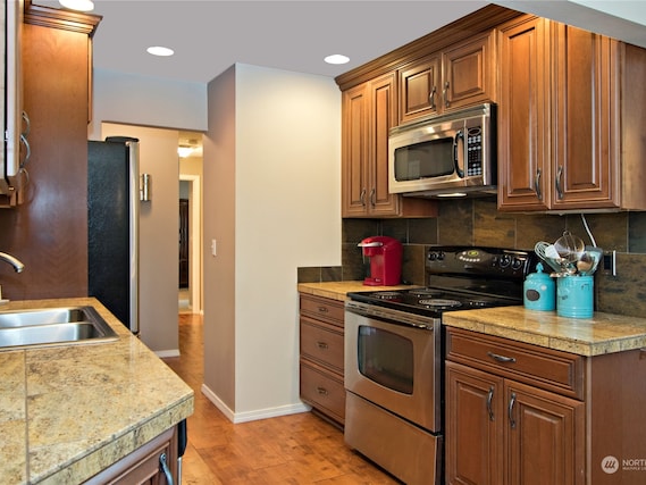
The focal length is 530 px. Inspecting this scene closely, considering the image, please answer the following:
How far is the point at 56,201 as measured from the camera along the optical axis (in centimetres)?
270

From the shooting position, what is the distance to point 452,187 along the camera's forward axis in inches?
107

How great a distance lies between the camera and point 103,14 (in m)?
2.60

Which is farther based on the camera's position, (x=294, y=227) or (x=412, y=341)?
(x=294, y=227)

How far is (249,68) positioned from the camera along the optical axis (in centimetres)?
345

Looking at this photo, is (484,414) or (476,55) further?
(476,55)

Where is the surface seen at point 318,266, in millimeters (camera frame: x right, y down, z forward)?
(-32, 166, 3715)

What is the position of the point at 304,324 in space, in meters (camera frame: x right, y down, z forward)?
(-0.12, 0.55, 3.58)

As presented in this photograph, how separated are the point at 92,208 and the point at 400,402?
6.89ft

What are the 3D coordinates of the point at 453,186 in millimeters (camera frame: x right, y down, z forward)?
(663, -283, 2706)

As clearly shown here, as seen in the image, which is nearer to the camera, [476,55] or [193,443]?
[476,55]

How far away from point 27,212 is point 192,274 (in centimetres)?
520

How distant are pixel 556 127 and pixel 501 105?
34 centimetres

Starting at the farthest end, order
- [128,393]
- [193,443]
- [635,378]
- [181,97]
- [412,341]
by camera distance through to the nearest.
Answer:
[181,97]
[193,443]
[412,341]
[635,378]
[128,393]

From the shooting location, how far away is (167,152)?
5.18 metres

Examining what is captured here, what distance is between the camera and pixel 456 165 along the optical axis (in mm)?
2667

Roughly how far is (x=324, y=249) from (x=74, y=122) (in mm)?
1766

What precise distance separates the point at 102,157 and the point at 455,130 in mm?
2074

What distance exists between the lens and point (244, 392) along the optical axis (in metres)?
3.46

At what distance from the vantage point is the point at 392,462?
102 inches

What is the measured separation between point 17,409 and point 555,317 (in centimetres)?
195

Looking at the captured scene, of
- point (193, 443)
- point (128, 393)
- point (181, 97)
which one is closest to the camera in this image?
point (128, 393)

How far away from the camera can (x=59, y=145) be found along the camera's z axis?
2.67 m
